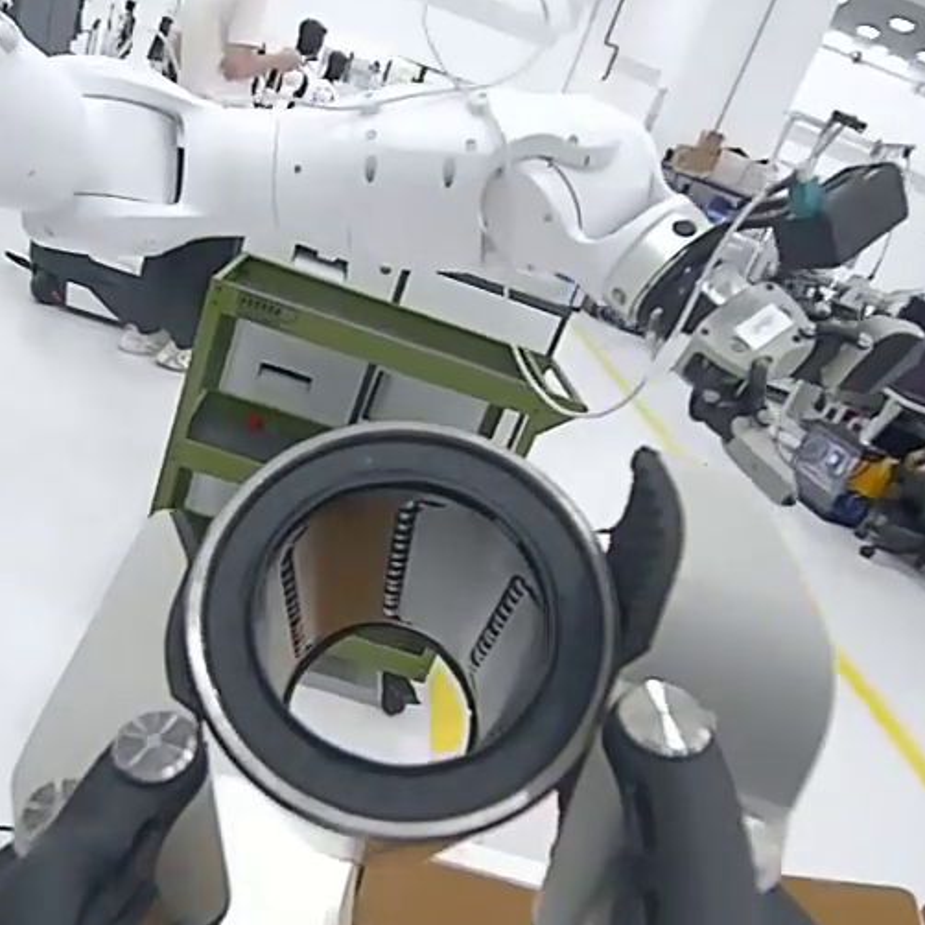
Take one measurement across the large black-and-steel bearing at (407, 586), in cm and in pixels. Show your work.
Actual size ≈ 4.7 cm
Opposite edges: (366, 836), (433, 429)
Apparent size = √((433 − 366)² + (836 − 429)²) = 412 px
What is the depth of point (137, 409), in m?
2.901
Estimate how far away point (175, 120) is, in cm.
56.4
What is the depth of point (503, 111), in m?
0.534
